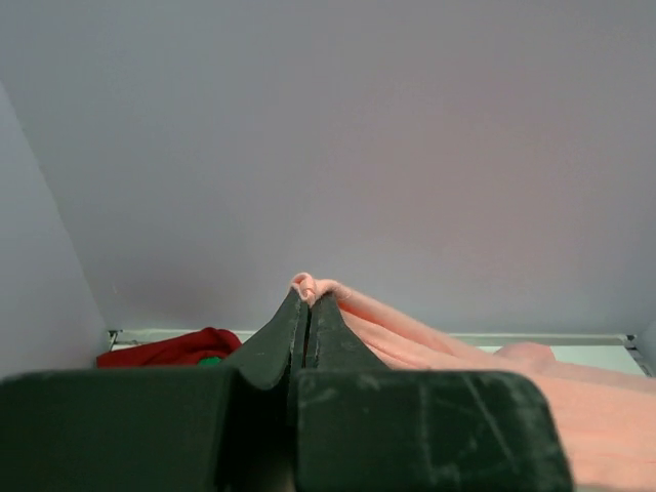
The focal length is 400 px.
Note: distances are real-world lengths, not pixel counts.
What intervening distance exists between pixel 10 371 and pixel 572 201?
85.9 cm

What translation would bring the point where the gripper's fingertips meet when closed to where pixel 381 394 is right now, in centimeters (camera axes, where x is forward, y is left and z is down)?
(-11.6, -1.0, -0.4)

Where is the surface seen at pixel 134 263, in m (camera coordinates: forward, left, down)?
(0.686, 0.337, 0.021)

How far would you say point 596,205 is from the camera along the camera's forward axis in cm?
67.0

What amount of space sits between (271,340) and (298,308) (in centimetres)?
2.6

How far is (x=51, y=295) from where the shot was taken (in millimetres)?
594

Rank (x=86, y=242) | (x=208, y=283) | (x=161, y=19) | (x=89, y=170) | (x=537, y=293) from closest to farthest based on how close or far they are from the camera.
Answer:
(x=161, y=19) < (x=89, y=170) < (x=86, y=242) < (x=208, y=283) < (x=537, y=293)

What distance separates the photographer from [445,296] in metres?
0.796

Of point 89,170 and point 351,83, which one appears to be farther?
point 89,170

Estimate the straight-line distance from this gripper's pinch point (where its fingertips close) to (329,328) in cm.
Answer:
4.9

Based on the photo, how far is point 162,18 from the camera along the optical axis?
0.454 m

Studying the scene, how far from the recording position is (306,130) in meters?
0.551

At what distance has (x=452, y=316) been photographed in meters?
0.837

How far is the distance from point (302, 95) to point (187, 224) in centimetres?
27.8

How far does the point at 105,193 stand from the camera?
592mm

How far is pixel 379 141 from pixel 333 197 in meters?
0.111

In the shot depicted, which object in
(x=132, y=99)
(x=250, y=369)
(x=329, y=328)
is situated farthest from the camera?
(x=132, y=99)

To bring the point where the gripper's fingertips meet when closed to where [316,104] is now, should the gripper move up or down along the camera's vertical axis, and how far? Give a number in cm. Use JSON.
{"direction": "up", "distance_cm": 21.1}

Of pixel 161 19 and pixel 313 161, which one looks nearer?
pixel 161 19

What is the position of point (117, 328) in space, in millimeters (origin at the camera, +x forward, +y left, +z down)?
(791, 424, 152)

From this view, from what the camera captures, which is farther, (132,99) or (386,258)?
(386,258)

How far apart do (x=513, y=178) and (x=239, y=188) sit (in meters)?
0.423

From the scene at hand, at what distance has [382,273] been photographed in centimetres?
74.0

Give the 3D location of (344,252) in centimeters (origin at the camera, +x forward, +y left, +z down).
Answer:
(70.1, -2.4, 0.1)

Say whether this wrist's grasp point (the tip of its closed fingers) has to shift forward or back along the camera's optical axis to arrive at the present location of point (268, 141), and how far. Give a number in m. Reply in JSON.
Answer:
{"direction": "forward", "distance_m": 0.408}

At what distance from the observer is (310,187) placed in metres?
0.609

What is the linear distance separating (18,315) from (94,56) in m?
0.344
